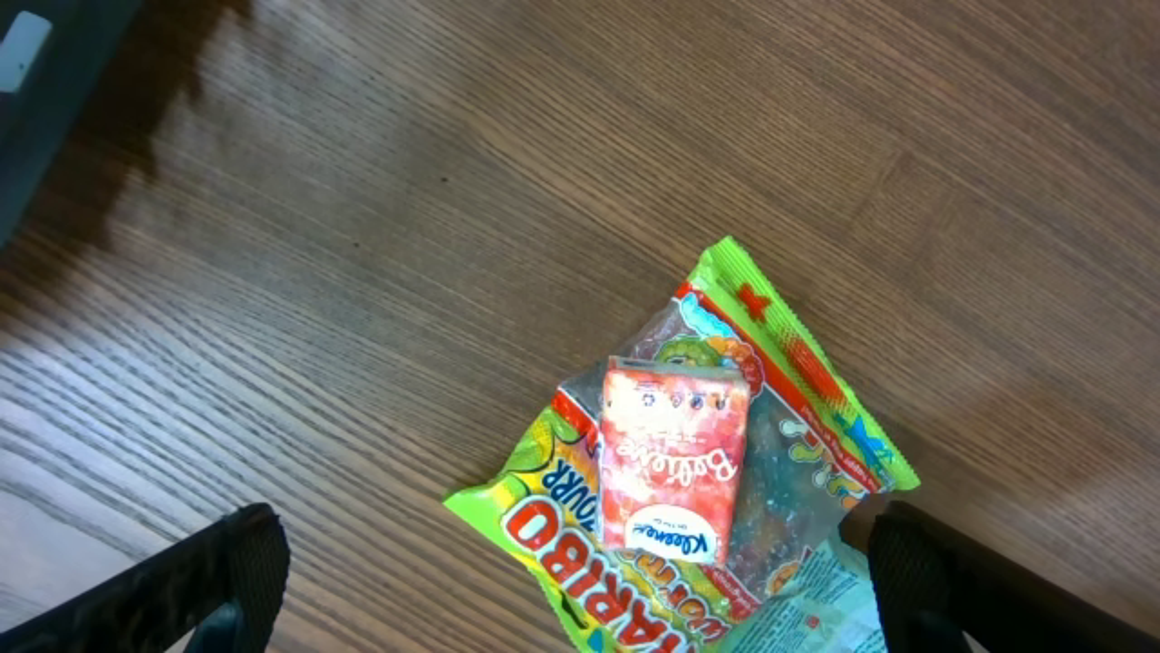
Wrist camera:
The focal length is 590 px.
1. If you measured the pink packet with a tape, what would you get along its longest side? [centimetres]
7.2 cm
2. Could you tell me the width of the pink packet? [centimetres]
5.1 cm
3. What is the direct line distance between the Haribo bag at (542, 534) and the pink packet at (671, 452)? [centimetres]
7.0 cm
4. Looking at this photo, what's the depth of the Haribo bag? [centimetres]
24.2 cm
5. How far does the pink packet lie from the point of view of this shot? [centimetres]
21.0 cm
